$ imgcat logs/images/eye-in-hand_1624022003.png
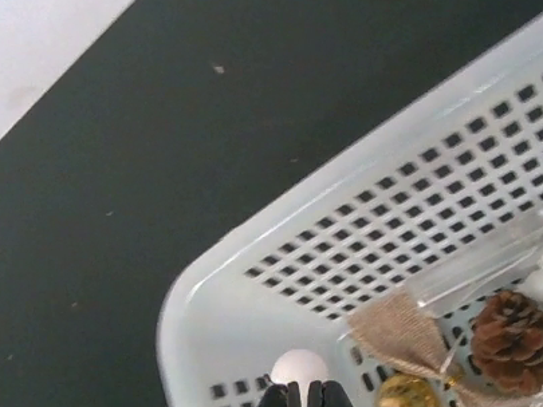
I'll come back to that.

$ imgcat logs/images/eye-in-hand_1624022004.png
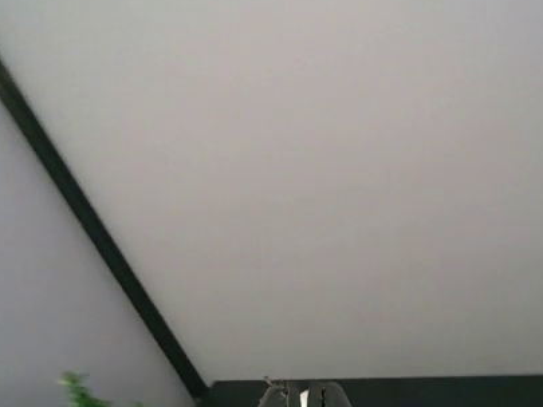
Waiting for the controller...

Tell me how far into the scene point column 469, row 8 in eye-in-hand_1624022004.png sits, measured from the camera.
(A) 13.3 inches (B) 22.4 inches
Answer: B
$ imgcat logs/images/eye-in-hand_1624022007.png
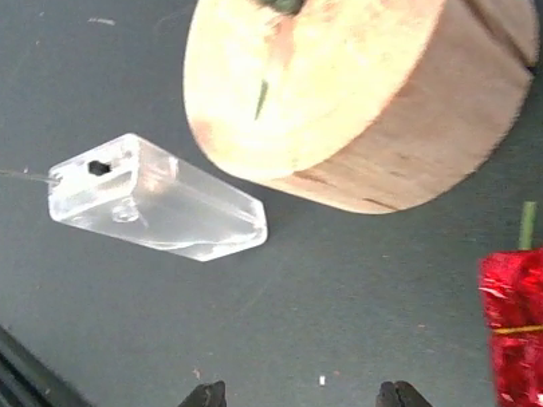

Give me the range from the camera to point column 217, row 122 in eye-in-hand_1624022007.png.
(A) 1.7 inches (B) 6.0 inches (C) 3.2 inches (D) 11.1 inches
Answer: B
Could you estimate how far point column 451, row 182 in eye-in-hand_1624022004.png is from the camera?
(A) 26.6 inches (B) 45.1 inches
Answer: A
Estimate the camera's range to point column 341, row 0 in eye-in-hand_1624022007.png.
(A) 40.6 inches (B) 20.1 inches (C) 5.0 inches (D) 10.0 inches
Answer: C
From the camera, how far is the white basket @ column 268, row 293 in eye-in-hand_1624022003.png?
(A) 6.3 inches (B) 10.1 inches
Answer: B
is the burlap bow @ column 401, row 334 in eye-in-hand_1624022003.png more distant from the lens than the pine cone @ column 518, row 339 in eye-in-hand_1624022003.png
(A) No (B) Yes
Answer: B
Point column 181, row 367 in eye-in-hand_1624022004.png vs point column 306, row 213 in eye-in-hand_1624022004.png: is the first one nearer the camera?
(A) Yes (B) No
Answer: B
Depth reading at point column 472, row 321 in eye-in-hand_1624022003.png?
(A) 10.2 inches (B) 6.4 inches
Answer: A
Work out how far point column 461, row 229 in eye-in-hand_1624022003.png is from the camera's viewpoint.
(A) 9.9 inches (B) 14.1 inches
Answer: A
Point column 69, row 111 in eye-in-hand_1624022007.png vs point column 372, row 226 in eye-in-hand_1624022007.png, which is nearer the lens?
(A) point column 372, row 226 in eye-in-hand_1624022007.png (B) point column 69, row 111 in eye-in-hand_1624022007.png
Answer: A
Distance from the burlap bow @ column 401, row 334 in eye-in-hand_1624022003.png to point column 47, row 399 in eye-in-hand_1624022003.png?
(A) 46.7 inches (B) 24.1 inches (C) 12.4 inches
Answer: C
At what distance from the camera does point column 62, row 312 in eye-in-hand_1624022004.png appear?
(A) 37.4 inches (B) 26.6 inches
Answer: A
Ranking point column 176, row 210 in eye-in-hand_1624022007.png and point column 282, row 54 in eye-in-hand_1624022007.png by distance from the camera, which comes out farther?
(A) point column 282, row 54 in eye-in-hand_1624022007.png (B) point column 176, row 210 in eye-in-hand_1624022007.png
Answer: B
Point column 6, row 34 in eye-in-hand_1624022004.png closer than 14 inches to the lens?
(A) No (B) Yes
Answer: A
